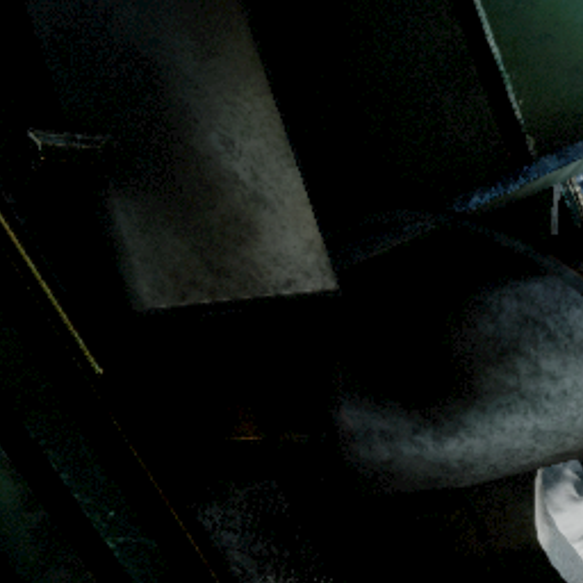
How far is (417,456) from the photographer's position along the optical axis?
1.02m

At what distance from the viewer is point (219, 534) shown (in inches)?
50.7

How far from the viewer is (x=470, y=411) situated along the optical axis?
0.99m

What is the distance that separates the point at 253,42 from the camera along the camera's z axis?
0.92 m

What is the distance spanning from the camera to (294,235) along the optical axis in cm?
98

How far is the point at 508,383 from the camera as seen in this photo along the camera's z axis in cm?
97

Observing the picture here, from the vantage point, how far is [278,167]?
0.96 metres

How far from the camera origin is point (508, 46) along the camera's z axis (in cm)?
96
